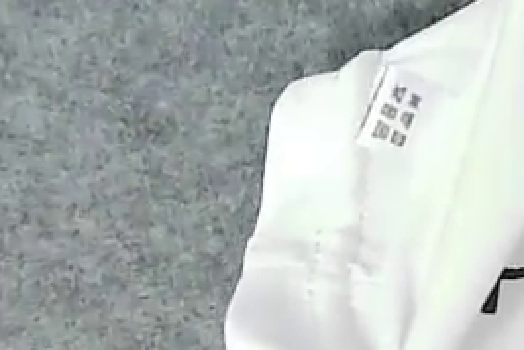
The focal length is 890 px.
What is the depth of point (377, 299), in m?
0.157
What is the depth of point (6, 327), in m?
0.237
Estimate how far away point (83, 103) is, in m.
0.215
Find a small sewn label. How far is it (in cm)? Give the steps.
Pixel: (399, 101)
Edges: (382, 144), (409, 75)
Apparent size = sqrt((409 - 382)**2 + (144 - 75)**2) = 74 px
Actual size ~ 1.4 cm
Depth = focal length * actual size / apparent size = 890 * 1.4 / 74 = 16.8 cm
